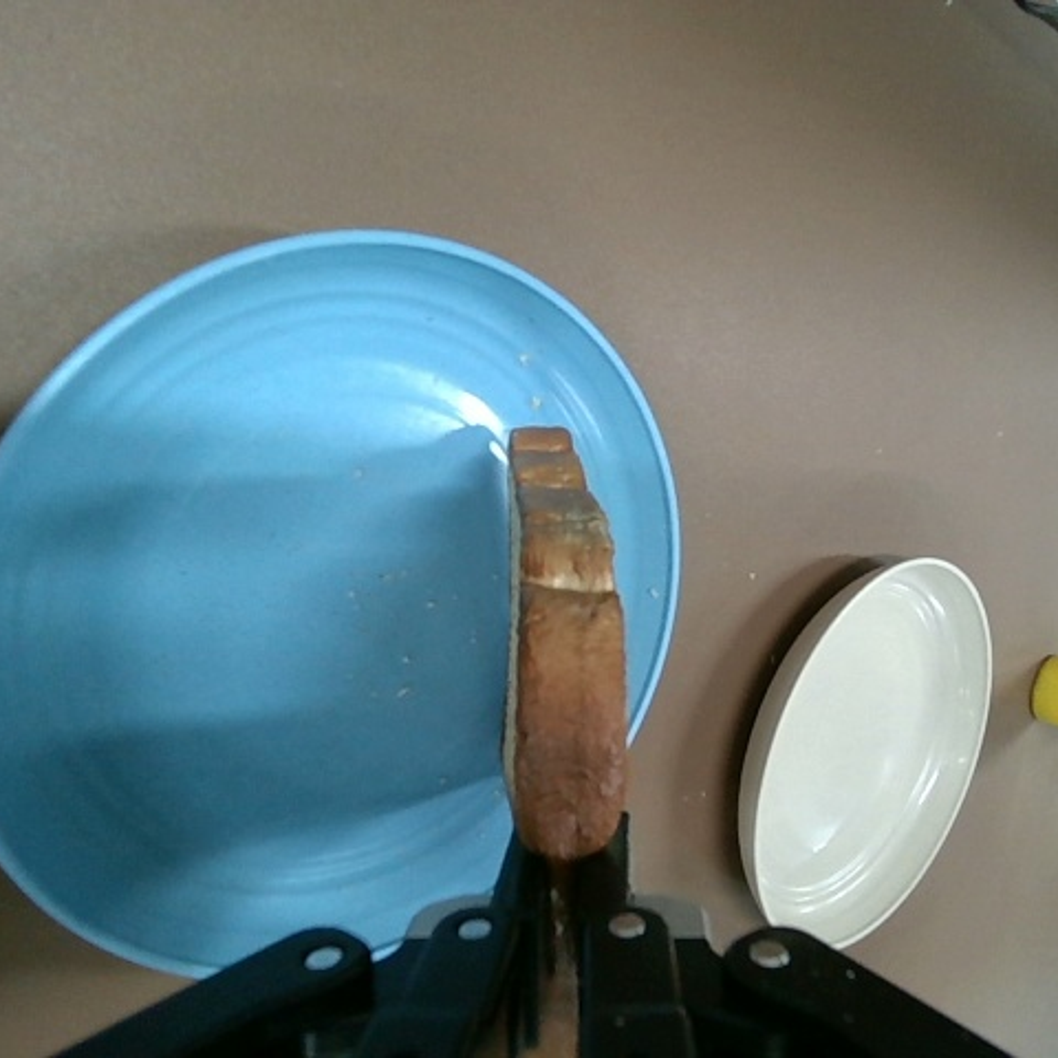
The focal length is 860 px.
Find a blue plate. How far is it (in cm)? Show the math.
Pixel: (223, 618)
Endpoints: (27, 892), (572, 306)
Size in the image = sqrt((572 - 27)^2 + (892 - 306)^2) = 800 px
True size: about 19.5 cm
Depth = focal length * true size / size in the image = 860 * 19.5 / 800 = 21.0 cm
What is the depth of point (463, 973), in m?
0.107
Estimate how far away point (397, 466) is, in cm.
24.5
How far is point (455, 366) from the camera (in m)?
0.246
